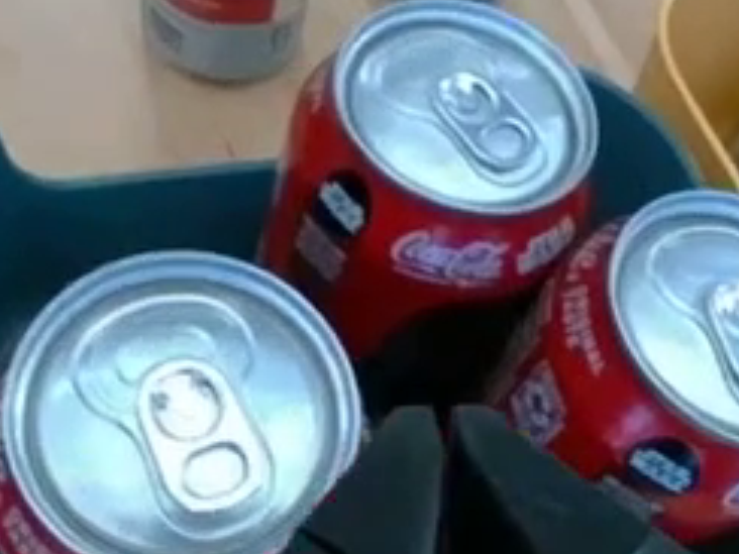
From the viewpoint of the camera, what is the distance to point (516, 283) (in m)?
0.20

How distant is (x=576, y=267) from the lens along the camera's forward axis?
0.19 metres

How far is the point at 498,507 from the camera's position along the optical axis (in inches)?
3.26

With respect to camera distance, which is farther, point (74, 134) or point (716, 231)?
point (74, 134)

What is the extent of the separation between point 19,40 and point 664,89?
21.5cm

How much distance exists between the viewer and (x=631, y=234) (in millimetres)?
188

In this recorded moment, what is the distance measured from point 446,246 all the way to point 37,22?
221 millimetres

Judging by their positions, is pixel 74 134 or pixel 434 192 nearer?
pixel 434 192

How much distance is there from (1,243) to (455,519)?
0.20 meters

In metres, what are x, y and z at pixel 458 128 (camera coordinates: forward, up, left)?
(0.193, 0.029, -0.017)

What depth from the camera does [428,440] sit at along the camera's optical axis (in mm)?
93

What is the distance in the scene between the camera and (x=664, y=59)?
0.28m

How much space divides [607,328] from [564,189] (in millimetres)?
30

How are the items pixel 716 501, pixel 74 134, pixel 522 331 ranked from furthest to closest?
pixel 74 134
pixel 522 331
pixel 716 501

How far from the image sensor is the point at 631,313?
0.18 metres

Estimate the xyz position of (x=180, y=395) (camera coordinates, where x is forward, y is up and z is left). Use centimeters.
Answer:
(15.2, -1.8, 3.0)

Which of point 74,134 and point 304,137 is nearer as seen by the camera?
point 304,137

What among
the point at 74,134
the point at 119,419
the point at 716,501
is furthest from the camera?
the point at 74,134

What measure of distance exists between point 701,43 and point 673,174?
85mm

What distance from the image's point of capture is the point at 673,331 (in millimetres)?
181

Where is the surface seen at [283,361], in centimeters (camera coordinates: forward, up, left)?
(16.0, -1.4, 1.4)

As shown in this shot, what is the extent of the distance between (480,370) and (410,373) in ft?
0.06

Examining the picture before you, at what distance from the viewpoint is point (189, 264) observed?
0.17 m
